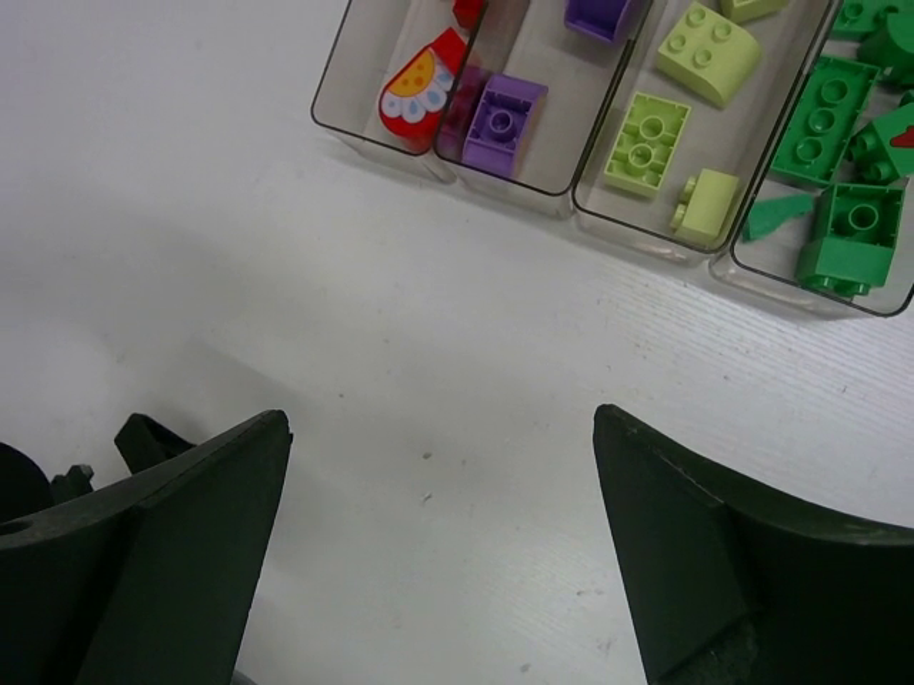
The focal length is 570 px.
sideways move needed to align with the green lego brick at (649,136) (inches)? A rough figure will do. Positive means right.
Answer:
4
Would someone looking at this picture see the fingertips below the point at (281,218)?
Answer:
yes
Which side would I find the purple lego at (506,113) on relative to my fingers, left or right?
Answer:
right
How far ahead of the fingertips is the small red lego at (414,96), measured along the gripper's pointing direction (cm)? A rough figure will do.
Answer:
24
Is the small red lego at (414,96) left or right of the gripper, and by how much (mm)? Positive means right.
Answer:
-20
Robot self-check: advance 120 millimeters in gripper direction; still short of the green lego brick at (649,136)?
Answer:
yes
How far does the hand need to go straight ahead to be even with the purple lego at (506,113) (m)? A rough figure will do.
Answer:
0.23
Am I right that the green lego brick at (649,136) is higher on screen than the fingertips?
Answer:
yes
